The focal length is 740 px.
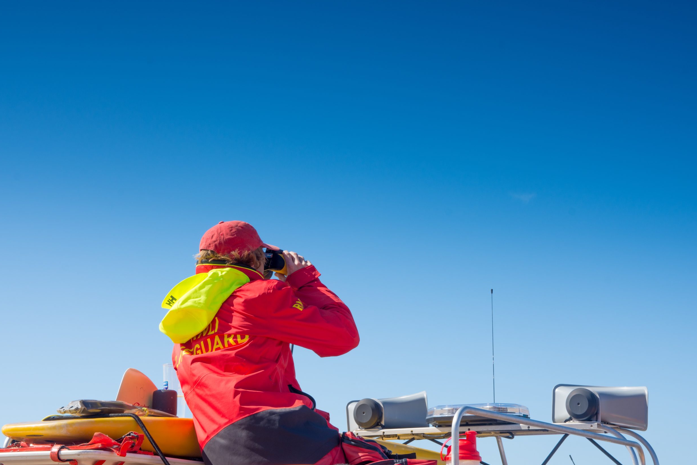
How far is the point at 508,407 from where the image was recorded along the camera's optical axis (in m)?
5.60

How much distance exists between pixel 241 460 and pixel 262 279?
1035 millimetres

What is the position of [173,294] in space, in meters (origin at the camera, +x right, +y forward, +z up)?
(-1.04, 4.40, -0.37)

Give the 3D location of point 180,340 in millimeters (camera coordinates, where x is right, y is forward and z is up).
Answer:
(-976, 4283, -629)

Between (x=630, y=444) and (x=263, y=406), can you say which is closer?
(x=263, y=406)

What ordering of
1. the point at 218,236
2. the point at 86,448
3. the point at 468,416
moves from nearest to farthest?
1. the point at 86,448
2. the point at 218,236
3. the point at 468,416

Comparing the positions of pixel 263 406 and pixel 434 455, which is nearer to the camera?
pixel 263 406

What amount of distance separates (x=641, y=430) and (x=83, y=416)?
4851 millimetres

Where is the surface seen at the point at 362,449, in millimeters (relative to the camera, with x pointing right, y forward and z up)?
(72, 3923, -1157)

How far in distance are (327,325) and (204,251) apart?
92 centimetres

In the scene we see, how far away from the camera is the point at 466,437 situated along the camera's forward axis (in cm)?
491

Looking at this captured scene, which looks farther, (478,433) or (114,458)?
(478,433)

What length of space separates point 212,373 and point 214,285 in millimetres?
497

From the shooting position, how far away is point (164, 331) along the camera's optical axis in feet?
14.0

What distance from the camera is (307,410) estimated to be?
395cm

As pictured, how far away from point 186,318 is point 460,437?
2.59 meters

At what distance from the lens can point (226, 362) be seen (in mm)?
4106

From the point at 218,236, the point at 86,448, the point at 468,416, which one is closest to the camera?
the point at 86,448

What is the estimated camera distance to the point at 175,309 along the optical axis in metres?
4.20

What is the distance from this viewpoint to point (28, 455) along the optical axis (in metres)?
3.77

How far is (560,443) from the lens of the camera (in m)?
6.88

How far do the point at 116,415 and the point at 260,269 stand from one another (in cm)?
121

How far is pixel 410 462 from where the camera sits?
3.72 m
